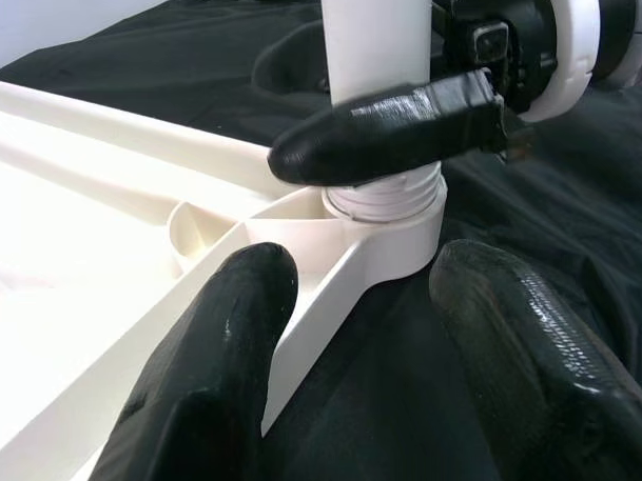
Question: Okay, point column 547, row 23 versus point column 410, row 286: which one's closer to the camera?
(A) point column 547, row 23
(B) point column 410, row 286
Answer: A

Question: Not the pixel distance, the real one: how far is point column 547, row 23 from point column 410, row 286?
(A) 19 centimeters
(B) 12 centimeters
Answer: B

Question: Which object has the greater depth, point column 506, row 426 or point column 411, row 147?
(A) point column 411, row 147
(B) point column 506, row 426
Answer: A

Question: Which object lies further away from the lens, point column 371, row 234 or point column 430, row 76?
(A) point column 371, row 234
(B) point column 430, row 76
Answer: A

Question: distance camera point column 417, row 16
(A) 13 centimeters
(B) 26 centimeters
(C) 52 centimeters
Answer: A

